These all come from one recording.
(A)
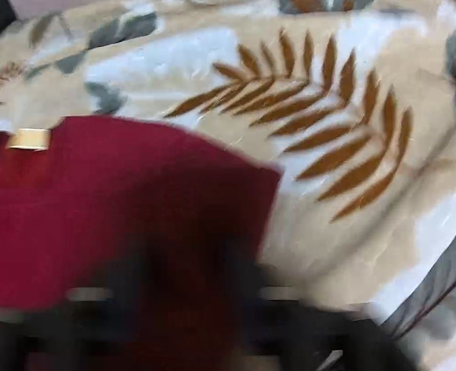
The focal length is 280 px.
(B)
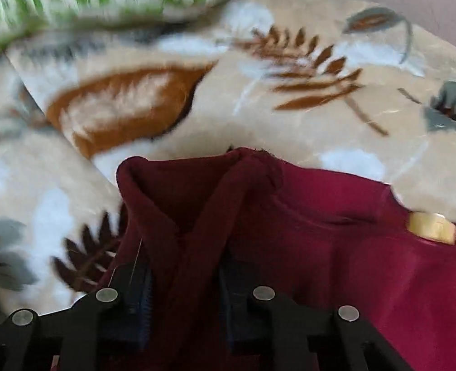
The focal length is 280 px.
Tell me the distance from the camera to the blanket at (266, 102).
0.194 m
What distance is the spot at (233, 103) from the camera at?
0.201 m
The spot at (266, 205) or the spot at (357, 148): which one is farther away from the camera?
The spot at (357, 148)
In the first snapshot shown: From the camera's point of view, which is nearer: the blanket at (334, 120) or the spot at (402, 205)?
The spot at (402, 205)
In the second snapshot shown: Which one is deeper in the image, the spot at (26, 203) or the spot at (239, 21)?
The spot at (239, 21)
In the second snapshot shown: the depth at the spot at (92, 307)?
0.067 m
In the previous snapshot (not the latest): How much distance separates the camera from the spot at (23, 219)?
0.155 m
